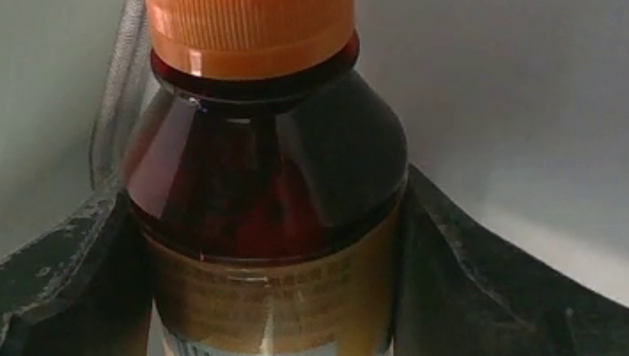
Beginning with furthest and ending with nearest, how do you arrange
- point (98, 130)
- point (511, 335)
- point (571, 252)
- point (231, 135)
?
point (98, 130), point (571, 252), point (231, 135), point (511, 335)

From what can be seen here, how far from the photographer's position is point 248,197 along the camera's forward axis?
0.337 feet

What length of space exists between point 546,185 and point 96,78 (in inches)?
4.49

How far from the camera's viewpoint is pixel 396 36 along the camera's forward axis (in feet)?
0.494

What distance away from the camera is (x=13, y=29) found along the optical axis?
0.515ft

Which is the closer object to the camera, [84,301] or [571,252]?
[84,301]

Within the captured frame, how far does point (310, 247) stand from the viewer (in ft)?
0.346

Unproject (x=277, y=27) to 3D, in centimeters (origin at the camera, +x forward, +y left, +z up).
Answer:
(9.2, 0.5, 1.9)

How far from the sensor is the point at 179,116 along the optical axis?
4.06 inches

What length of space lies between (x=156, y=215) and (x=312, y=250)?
2.3cm

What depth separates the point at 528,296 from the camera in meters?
0.085

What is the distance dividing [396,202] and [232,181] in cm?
2.6

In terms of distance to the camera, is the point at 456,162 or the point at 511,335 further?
the point at 456,162

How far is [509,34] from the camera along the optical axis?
137 mm

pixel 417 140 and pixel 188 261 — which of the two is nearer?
pixel 188 261

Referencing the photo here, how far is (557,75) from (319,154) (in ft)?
0.178

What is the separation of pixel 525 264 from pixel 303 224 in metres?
0.029

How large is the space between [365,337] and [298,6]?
2.17 inches

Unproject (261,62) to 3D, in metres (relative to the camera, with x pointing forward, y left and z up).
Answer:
(0.095, 0.007, 0.015)

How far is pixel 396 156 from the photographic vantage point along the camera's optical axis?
4.41 inches

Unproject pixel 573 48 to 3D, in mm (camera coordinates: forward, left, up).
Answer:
(131, -44, 22)

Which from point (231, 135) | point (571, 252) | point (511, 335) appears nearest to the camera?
point (511, 335)

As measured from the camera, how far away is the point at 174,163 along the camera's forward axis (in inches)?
4.12
